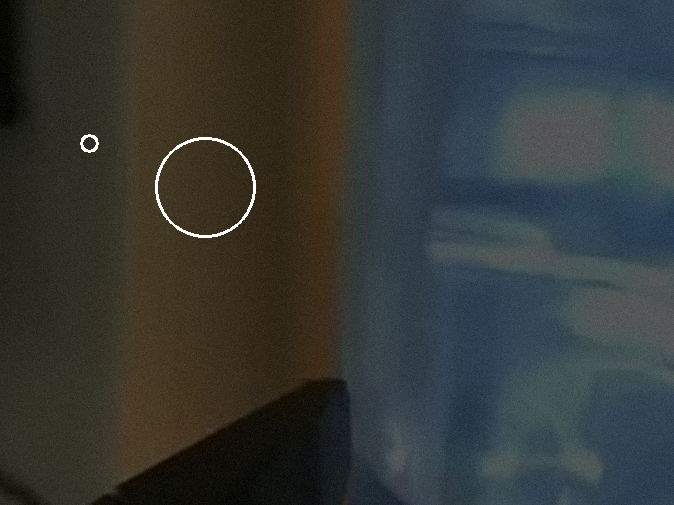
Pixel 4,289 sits 270 cm from the camera.
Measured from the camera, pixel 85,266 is 234 cm away.
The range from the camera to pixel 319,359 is 27 cm.
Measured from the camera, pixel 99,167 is 225 cm away.
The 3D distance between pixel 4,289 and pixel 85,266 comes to 47 cm.
